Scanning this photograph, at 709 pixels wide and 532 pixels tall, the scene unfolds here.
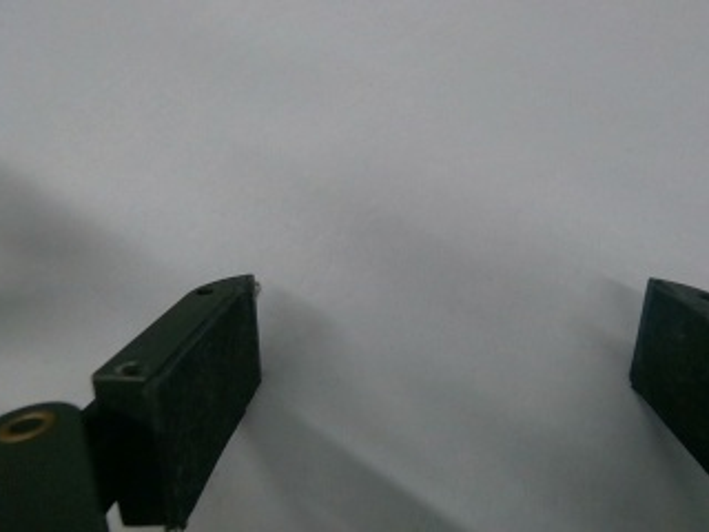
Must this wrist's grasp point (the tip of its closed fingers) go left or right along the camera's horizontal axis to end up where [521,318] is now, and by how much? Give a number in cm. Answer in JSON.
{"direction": "right", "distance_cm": 1.8}

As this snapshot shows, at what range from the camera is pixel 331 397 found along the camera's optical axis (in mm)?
99

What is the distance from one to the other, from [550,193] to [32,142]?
5.61 inches

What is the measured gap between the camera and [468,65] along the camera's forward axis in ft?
0.476

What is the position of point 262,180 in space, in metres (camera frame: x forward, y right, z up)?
(0.129, -0.024, 0.022)

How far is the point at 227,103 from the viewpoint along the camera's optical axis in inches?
5.68

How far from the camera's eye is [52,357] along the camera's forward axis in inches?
4.31

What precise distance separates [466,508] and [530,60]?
0.127m

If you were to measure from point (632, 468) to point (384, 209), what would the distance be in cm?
7.8

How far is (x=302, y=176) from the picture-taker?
5.07 inches

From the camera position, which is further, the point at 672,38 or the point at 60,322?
the point at 672,38

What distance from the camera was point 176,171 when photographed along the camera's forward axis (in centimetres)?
13.3

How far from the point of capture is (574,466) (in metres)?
0.088

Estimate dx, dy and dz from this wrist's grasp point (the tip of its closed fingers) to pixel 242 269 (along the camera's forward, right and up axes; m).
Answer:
(0.005, -0.045, 0.006)

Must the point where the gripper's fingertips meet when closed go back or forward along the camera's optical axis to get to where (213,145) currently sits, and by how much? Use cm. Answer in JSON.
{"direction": "forward", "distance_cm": 2.5}

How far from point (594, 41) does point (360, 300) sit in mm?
116

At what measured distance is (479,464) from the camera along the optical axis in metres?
0.090

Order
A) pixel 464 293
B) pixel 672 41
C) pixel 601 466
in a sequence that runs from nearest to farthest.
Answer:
pixel 601 466, pixel 464 293, pixel 672 41

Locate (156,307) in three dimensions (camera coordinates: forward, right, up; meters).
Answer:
(0.113, -0.045, -0.009)

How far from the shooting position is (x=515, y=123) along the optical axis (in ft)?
0.433

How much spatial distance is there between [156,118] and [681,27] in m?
0.167

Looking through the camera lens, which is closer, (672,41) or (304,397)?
(304,397)

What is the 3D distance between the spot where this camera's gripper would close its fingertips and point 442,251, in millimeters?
11

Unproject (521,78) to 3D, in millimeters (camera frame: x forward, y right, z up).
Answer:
(141, 50, 56)

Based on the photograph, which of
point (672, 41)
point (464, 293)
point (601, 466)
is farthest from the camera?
point (672, 41)

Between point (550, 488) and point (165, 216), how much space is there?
107mm

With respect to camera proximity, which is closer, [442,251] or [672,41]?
[442,251]
